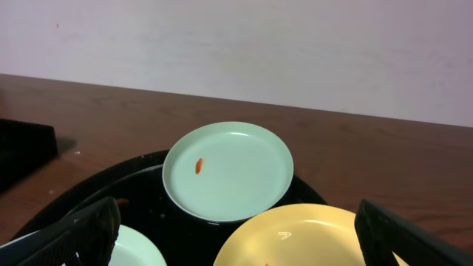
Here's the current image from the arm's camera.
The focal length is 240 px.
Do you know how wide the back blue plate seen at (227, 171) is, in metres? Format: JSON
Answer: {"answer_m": 0.183}
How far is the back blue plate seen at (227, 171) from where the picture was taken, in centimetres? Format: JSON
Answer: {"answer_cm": 35.8}
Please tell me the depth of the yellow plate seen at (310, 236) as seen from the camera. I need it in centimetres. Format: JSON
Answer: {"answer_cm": 26.4}
